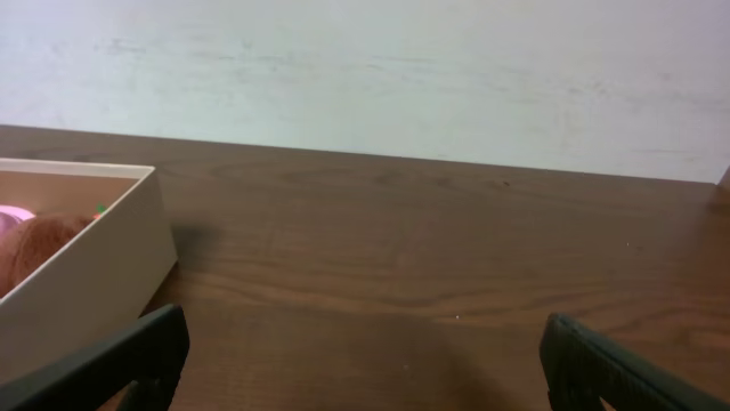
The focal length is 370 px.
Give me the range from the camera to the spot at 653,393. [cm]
About 6.0 cm.

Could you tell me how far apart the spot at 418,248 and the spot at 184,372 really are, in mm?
About 247 mm.

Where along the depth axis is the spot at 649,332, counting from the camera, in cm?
About 32.0 cm.

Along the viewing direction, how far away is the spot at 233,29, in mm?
About 518 mm.

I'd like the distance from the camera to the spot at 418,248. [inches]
About 16.0 in.

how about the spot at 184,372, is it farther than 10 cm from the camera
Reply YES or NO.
YES.

